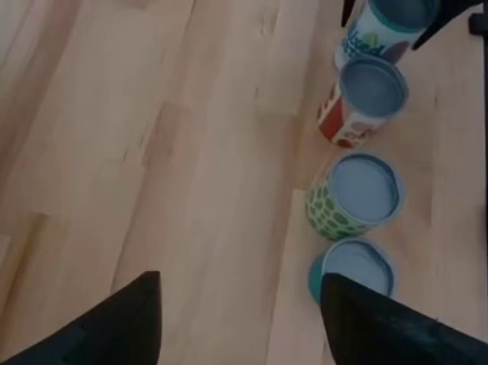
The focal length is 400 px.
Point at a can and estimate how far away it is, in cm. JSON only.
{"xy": [367, 98], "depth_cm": 35.6}
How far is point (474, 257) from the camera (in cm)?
38.4
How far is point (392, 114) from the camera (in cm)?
35.4
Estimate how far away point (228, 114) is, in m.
0.40
